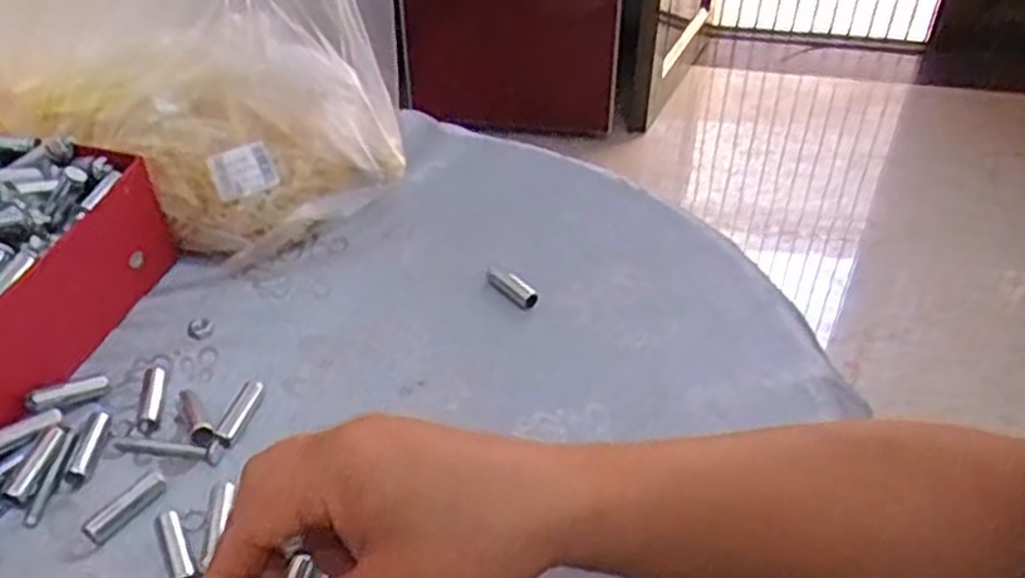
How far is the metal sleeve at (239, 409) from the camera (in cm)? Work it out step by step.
Edge pixels: (260, 381), (222, 443)
Physical size ≈ 3.8 cm
Size in pixels = √((260 - 222)² + (443 - 381)²) = 73 px
Focal length ≈ 840 px
Depth = focal length × physical size / size in pixels = 840 × 3.8 / 73 = 43.7 cm
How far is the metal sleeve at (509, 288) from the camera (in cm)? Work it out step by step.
Edge pixels: (487, 269), (535, 305)
Physical size ≈ 3.7 cm
Size in pixels = √((535 - 487)² + (305 - 269)²) = 60 px
Depth = focal length × physical size / size in pixels = 840 × 3.7 / 60 = 51.8 cm
